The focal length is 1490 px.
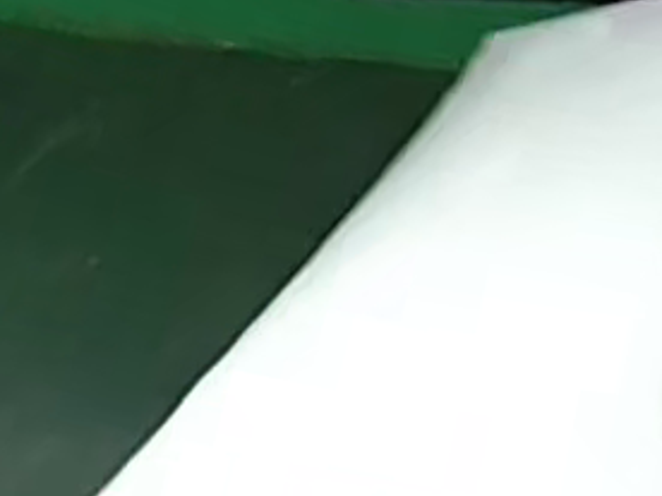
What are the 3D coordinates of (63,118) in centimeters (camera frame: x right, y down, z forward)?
(-9.2, -4.5, 52.3)

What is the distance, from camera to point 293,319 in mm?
260

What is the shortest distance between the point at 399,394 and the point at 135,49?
311 mm

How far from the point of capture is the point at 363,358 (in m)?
0.254

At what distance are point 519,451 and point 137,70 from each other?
1.051 ft

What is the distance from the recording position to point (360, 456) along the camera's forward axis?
0.756 feet

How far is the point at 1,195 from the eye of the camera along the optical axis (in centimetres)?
51.5

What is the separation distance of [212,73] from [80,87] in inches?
1.81

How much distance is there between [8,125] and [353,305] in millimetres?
284

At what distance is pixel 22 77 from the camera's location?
0.531 metres

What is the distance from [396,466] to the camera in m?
0.230

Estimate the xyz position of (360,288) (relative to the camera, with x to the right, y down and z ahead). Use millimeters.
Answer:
(6, 7, 274)

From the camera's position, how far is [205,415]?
0.226m

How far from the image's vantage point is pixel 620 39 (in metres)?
0.413

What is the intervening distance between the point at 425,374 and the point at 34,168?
29.2 cm

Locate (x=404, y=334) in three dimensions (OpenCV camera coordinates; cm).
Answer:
(1.3, 1.5, 26.4)

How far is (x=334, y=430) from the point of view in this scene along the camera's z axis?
23.4 centimetres
